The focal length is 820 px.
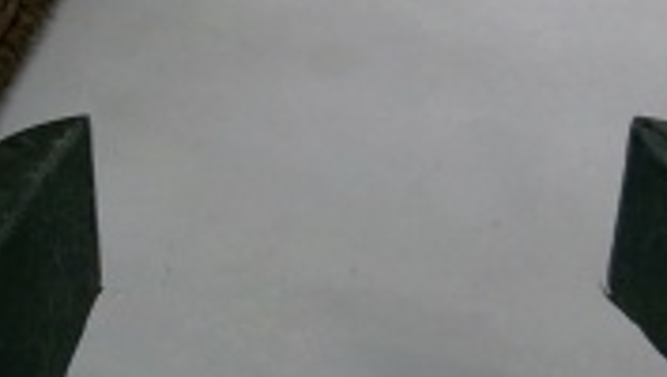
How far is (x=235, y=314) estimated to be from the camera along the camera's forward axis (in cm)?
14.5

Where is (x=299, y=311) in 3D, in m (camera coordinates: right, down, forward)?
(-0.006, 0.021, 0.146)

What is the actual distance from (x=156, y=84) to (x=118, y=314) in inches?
2.02

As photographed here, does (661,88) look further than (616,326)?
Yes

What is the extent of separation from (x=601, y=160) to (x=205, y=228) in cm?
7.8

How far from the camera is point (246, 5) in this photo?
18.4cm

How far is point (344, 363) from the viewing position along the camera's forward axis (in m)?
0.142

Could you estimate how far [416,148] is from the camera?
165mm

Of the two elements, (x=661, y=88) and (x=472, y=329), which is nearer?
(x=472, y=329)

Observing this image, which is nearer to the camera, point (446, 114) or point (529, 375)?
point (529, 375)

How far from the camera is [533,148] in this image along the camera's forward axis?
16.6cm

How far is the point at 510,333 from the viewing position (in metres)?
0.145

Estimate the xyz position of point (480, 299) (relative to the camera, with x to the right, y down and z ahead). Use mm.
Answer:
(26, 19, 148)

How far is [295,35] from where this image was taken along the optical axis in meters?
0.179

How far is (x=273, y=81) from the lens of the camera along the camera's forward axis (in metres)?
0.173

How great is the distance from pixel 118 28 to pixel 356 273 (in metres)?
0.078

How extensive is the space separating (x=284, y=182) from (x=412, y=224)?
26mm

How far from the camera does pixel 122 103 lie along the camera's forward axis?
16.8 cm

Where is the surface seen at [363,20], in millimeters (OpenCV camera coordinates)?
(7, -38, 182)

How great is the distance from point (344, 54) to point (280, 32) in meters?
0.016

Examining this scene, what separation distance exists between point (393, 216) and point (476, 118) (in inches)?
1.16
